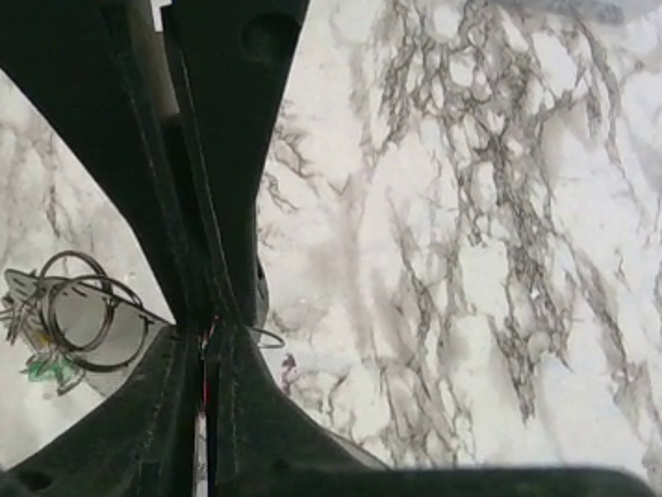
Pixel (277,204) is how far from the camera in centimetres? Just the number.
45.7

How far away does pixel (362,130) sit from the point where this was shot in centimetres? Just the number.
50.3

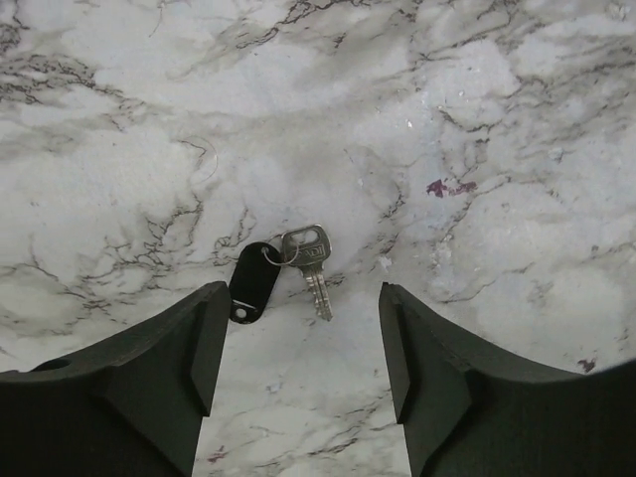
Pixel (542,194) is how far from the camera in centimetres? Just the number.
19.8

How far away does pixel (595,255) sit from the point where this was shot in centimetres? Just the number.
20.5

